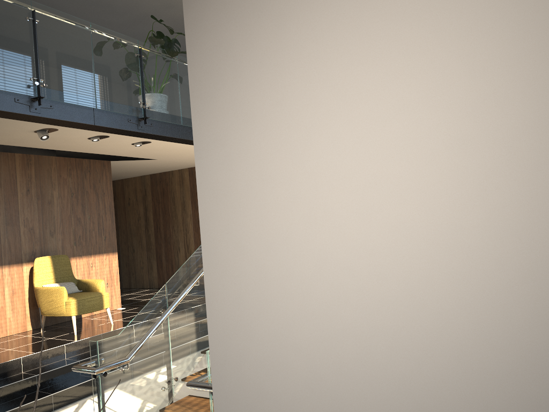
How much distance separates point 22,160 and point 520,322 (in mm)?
8015

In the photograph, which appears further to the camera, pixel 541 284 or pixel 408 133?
pixel 408 133

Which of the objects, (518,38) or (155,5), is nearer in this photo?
(518,38)

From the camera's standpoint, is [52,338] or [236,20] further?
[52,338]

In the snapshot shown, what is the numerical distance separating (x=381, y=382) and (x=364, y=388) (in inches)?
0.9

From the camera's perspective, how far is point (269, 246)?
0.60 m

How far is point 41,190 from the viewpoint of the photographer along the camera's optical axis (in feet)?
24.7

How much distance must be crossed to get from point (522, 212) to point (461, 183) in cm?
6

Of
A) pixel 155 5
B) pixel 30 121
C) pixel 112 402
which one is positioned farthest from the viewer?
pixel 155 5

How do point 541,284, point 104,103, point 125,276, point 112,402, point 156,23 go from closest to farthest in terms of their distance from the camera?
point 541,284
point 112,402
point 104,103
point 156,23
point 125,276

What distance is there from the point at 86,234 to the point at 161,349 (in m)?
4.64

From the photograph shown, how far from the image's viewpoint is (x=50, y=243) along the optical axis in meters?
7.57

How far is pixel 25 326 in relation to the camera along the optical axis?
712cm

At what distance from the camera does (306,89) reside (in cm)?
56

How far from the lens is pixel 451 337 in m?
0.48

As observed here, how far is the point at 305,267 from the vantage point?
0.57 m

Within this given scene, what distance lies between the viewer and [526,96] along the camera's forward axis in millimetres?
443

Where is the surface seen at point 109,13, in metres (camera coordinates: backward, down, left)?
(-9.53, -4.00, 3.31)

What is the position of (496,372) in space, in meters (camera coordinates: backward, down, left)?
(-0.46, 0.16, -0.22)

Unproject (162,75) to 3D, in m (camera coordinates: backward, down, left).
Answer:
(-6.71, -1.93, 1.58)

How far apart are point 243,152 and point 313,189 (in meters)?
0.11

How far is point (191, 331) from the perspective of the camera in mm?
4507

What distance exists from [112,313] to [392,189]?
8412 mm
